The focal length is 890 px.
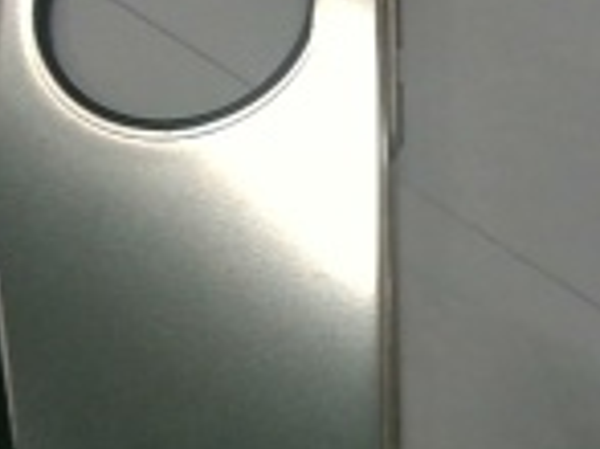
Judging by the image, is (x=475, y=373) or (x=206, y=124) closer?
(x=475, y=373)

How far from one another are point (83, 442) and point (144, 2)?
0.081m

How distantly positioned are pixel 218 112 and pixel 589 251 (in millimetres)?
69

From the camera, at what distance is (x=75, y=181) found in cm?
16.0

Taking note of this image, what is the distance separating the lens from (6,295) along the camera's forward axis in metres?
0.156

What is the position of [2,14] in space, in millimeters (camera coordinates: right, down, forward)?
(-56, -40, 173)

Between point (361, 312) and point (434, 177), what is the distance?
0.026 metres

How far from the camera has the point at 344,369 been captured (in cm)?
14.3

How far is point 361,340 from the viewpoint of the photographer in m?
0.143

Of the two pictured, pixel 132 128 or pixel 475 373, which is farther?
pixel 132 128

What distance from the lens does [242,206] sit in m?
0.154

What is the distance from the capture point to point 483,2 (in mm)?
159

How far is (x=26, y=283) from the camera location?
15.6cm

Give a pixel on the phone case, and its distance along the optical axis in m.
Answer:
(173,287), 0.151 m

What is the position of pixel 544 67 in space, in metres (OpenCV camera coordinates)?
(0.043, -0.027, 0.154)

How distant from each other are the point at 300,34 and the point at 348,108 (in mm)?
17

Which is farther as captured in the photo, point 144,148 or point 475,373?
point 144,148

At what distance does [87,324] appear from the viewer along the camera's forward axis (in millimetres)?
152
